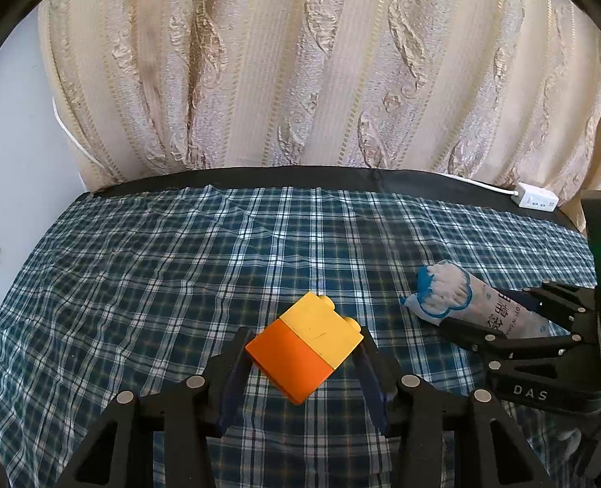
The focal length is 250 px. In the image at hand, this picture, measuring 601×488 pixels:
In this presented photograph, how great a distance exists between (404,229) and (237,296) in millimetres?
199

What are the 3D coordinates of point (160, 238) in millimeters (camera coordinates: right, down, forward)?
(-161, -9, 261)

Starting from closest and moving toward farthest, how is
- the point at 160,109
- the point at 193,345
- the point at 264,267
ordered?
the point at 193,345
the point at 264,267
the point at 160,109

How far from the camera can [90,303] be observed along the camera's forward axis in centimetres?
18.4

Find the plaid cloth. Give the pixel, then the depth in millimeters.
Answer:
(160, 274), 219 millimeters

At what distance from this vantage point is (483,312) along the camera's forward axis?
144 millimetres

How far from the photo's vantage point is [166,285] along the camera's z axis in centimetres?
21.0

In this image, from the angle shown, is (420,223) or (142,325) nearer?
(142,325)

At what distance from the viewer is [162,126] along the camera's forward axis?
30.9 cm

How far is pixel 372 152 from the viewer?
38.0cm

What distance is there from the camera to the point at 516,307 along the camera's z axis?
13.7cm

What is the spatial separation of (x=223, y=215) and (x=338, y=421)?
24.8 centimetres

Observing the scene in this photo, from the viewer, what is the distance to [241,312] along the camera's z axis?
7.54 inches

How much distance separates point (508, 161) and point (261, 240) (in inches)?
19.35

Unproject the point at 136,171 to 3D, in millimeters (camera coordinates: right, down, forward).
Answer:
(-285, -133, 362)

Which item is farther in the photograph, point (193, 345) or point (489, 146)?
point (489, 146)

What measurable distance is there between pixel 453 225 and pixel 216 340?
0.310 meters

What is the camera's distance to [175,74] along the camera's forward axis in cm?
25.3
